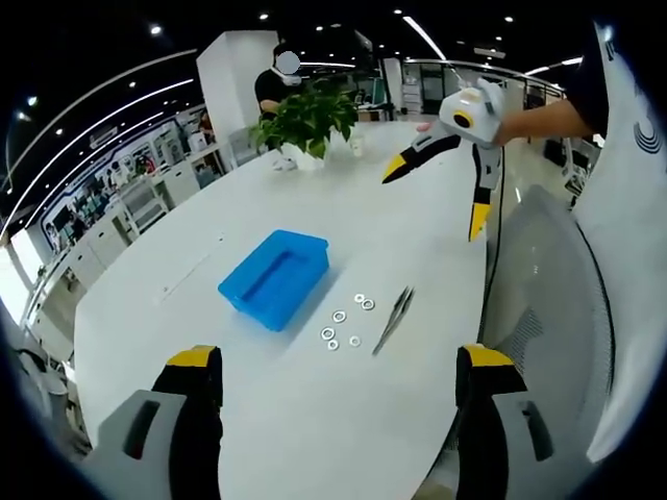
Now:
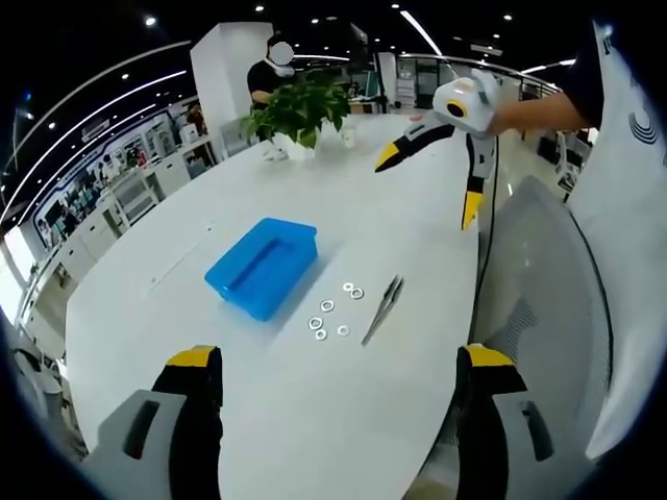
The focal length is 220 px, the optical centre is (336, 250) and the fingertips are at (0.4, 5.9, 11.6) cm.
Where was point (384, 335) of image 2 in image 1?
[394, 345]
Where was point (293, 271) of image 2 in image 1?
[305, 282]
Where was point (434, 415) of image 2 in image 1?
[439, 419]
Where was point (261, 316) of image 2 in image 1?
[274, 326]
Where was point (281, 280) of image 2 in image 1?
[294, 292]
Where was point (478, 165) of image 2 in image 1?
[485, 175]
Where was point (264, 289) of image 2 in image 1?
[276, 299]
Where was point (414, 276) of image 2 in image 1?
[423, 288]
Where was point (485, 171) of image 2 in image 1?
[491, 181]
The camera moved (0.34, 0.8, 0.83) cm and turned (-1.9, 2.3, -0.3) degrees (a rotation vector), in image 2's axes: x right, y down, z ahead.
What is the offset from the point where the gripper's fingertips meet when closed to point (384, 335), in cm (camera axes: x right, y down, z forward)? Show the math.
Match in image 1: (394, 345)
Lens distortion: small
Corrected for the turn = (394, 345) rotated by (1.9, -2.3, 0.3) degrees = (383, 336)
Disparity in x = 383 - 384 = -1 px, too small to triangulate
Depth ~ 26.1 cm
Right of the camera ~ 6.1 cm
Down from the camera ~ 10.8 cm
Offset = (right, down, depth) - fingertips = (6.1, 10.8, 26.1) - (0.4, 5.9, 11.6) = (5.7, 4.9, 14.5) cm
Would the fingertips close on that exact spot? no
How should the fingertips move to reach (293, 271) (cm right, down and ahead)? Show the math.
Match in image 1: (305, 282)
Lens distortion: small
Corrected for the turn = (305, 282) rotated by (1.9, -2.3, 0.3) degrees = (296, 275)
Disparity in y = 275 - 271 = 4 px, too small to triangulate
Depth ~ 32.9 cm
Right of the camera ~ -6.6 cm
Down from the camera ~ 3.1 cm
Offset = (right, down, depth) - fingertips = (-6.6, 3.1, 32.9) - (0.4, 5.9, 11.6) = (-7.0, -2.8, 21.3) cm
Would the fingertips close on that exact spot? no
